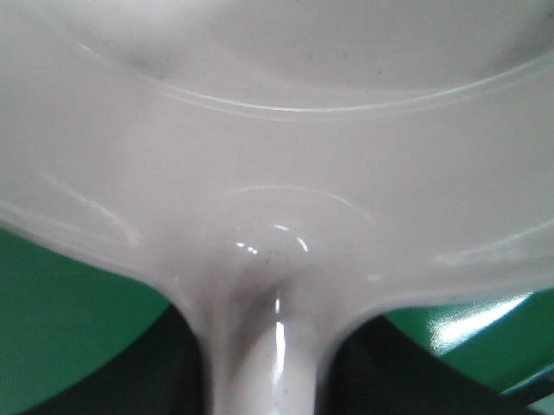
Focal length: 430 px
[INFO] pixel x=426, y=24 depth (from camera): 4 in.
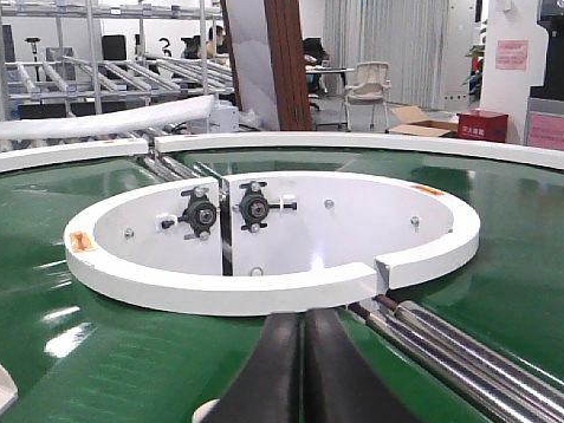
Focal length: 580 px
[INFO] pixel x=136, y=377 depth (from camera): 22 in.
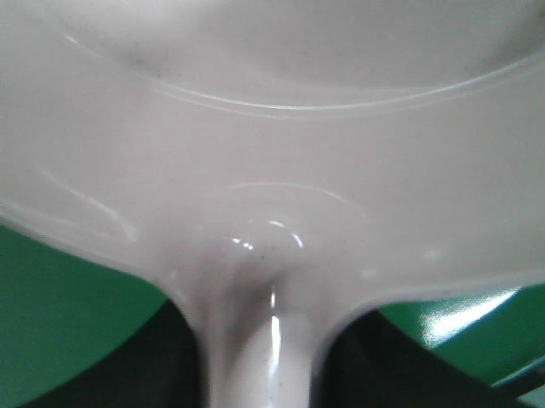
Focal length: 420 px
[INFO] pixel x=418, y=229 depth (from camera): 4 in.
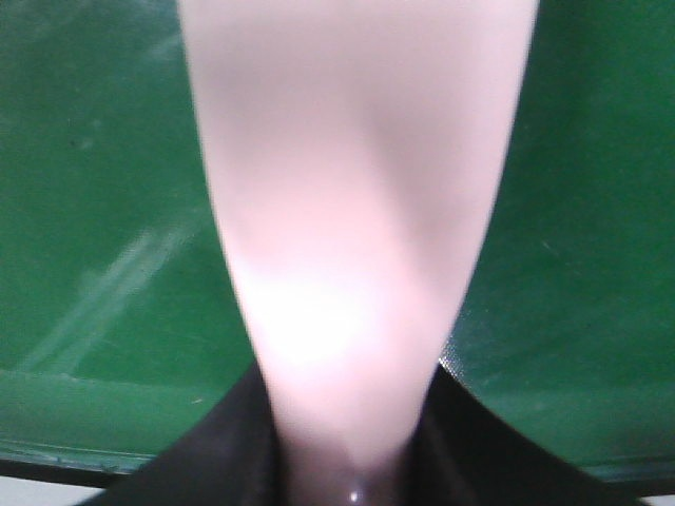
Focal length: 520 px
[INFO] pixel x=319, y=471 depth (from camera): 3 in.
